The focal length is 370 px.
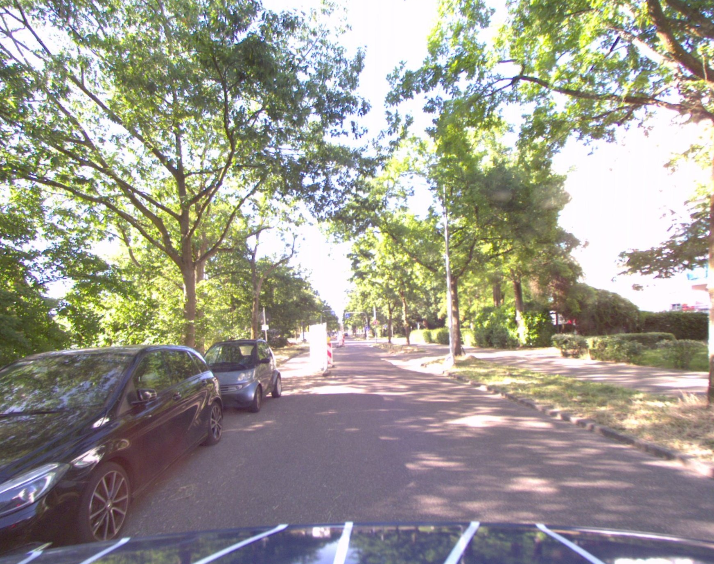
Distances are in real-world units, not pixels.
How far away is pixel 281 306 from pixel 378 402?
25.3 meters

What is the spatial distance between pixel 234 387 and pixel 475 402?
5.53m

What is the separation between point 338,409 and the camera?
795 centimetres

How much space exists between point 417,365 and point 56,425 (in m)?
16.6

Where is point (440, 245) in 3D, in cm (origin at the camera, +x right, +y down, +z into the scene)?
(448, -186, 2044)

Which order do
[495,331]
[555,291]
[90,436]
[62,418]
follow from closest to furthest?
[90,436], [62,418], [555,291], [495,331]

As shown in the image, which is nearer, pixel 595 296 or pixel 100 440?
pixel 100 440

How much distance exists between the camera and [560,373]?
1253 cm

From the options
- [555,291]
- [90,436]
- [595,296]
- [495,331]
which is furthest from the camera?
[495,331]

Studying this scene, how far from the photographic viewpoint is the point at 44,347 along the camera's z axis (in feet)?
26.8

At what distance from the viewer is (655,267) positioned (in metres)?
12.3

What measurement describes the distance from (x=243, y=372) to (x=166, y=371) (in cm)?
328

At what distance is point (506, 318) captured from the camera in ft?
78.5

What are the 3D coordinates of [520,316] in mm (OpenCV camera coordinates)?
(9985, 2189, 22759)

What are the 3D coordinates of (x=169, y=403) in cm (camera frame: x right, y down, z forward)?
(-214, 139, 407)

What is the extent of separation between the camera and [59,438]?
267cm

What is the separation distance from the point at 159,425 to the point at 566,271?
67.0 ft

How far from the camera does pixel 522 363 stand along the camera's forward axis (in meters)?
16.1

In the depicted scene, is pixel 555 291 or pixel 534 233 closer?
pixel 534 233

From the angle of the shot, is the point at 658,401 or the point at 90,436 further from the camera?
the point at 658,401

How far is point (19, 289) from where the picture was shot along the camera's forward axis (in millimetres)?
7828

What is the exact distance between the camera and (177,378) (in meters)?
4.57

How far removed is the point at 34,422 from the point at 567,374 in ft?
44.1
